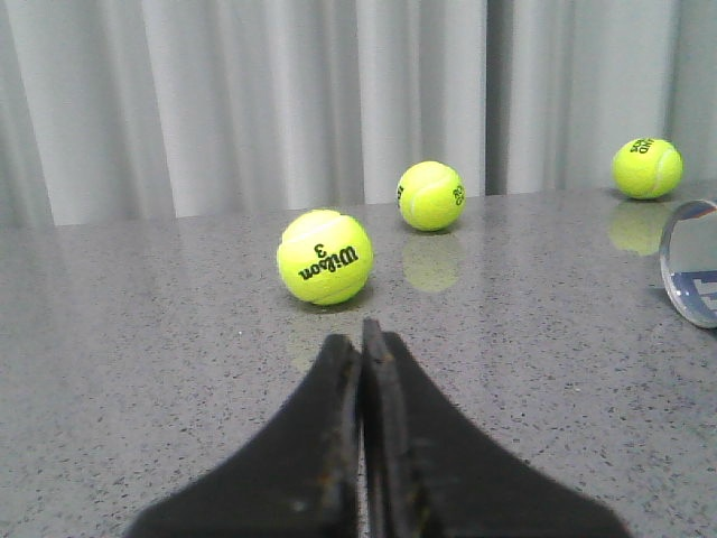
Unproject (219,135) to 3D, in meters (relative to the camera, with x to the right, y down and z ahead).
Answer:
(-0.169, -0.131, 0.663)

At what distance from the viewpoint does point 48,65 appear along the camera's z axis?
0.608 metres

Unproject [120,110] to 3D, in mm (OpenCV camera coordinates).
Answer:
(-285, -159, 659)

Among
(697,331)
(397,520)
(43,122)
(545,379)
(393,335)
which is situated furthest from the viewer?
(43,122)

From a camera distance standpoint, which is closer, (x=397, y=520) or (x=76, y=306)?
(x=397, y=520)

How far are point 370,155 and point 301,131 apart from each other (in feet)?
0.280

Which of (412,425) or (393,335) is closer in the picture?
(412,425)

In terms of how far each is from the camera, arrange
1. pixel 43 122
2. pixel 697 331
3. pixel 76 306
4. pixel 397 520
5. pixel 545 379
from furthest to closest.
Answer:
1. pixel 43 122
2. pixel 76 306
3. pixel 697 331
4. pixel 545 379
5. pixel 397 520

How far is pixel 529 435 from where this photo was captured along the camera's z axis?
0.252 m

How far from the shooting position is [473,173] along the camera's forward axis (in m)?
0.668

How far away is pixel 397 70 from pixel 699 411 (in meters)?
0.484

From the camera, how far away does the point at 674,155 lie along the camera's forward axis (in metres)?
0.576

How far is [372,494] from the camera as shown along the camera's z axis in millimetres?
103

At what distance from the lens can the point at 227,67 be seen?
646 mm

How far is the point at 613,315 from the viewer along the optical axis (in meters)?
0.357

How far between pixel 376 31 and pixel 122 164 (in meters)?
0.344

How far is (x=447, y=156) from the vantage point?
67.6cm

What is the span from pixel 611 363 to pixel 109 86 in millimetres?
604

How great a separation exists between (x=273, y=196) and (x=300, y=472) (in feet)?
2.070

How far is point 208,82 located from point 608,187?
0.495 metres

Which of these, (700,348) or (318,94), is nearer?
(700,348)

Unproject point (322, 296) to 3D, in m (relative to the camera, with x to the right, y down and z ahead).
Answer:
(-0.026, 0.036, 0.377)

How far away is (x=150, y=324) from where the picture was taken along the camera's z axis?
1.281ft
